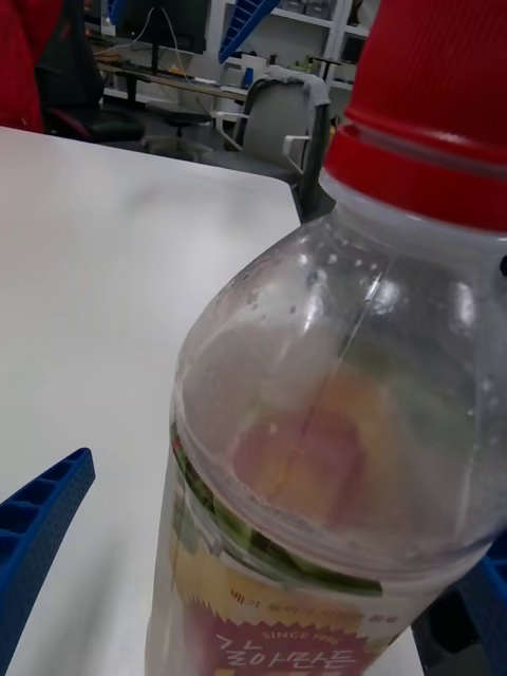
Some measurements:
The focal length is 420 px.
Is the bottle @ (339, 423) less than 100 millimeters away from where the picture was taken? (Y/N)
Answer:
Y.
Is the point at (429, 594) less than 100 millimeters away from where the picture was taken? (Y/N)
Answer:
Y.
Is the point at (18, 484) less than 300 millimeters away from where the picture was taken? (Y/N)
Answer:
Y.
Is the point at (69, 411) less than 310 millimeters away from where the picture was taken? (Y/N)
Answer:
Y.
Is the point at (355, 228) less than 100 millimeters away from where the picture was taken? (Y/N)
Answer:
Y.
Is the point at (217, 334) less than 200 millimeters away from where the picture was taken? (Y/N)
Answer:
Y.
